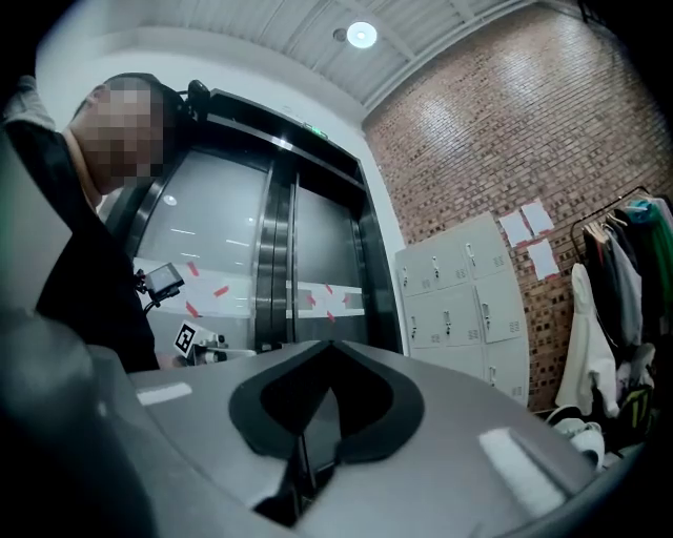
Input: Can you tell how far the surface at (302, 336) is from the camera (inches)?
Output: Roughly 36.8 in from the viewpoint.
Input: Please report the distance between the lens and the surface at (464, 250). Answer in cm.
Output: Approximately 98.2 cm.
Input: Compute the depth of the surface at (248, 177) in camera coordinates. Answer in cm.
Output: About 104.6 cm from the camera.
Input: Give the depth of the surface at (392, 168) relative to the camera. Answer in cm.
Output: It's 209.3 cm away.
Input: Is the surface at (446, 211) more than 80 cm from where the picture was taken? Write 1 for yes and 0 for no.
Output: 1
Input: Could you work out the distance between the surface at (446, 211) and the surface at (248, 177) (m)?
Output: I get 1.903 m.
